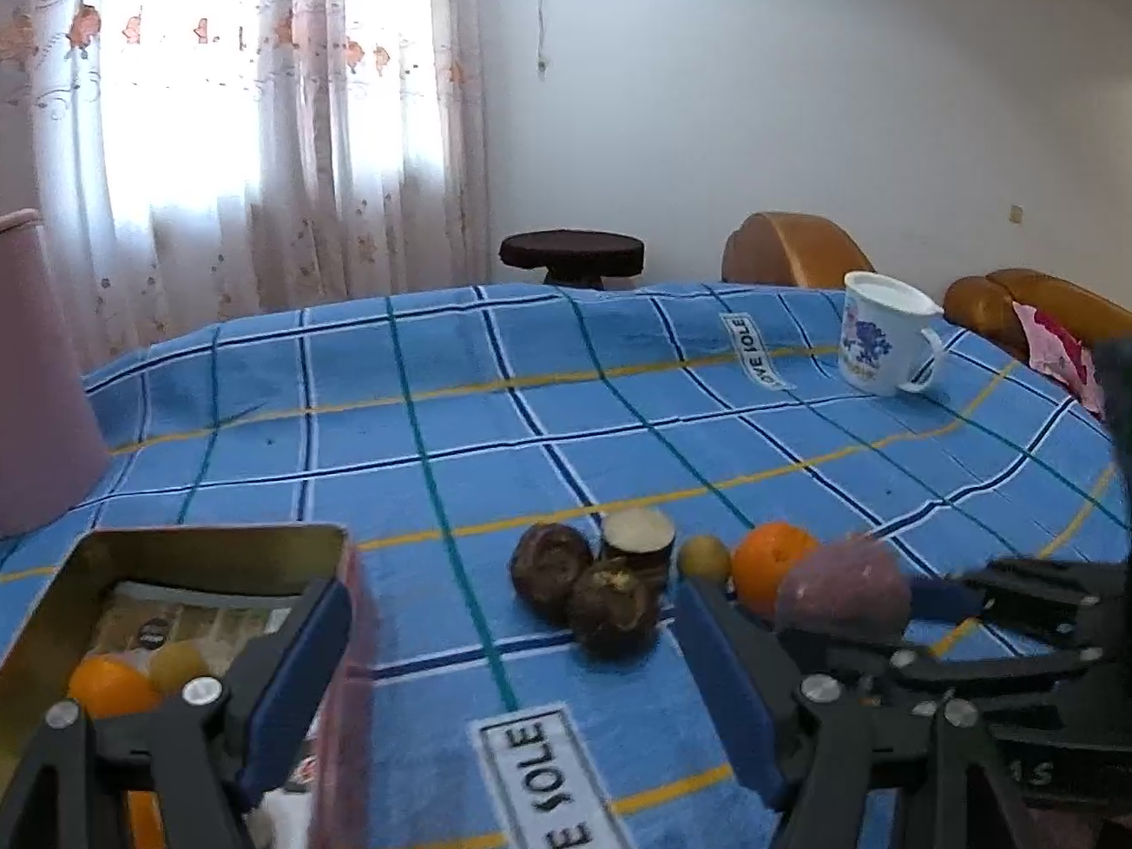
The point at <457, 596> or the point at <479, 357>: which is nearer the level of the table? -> The point at <457, 596>
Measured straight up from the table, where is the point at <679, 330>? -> 3.1 cm
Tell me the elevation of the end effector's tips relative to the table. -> 8.0 cm
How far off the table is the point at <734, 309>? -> 4.4 cm
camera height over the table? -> 17.7 cm
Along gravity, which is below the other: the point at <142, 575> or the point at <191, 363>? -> The point at <142, 575>
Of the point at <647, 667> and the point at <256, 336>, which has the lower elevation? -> The point at <647, 667>
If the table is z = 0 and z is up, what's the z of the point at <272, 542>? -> 3.7 cm
